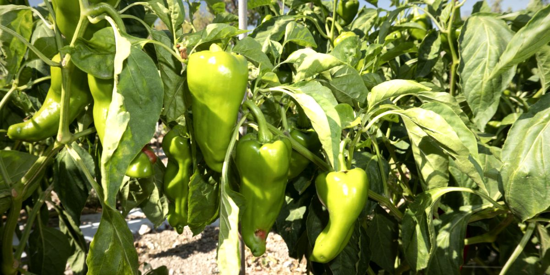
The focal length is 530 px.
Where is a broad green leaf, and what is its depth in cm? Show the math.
Pixel: (129, 118)
Opposite edges: (109, 203), (146, 54)
Apparent size = √((146 - 109)² + (203 - 54)²) = 154 px
True size ≈ 13.4 cm
Distance from the camera = focal length × true size / apparent size = 530 × 13.4 / 154 = 46.1 cm
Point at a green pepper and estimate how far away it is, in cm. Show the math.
Pixel: (261, 181)
Opposite edges: (258, 108), (258, 255)
Apparent size = 255 - 108 = 147 px
True size ≈ 15.9 cm
Distance from the camera = focal length × true size / apparent size = 530 × 15.9 / 147 = 57.3 cm
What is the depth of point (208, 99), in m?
0.527
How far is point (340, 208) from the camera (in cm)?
57.2
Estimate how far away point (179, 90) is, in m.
0.573
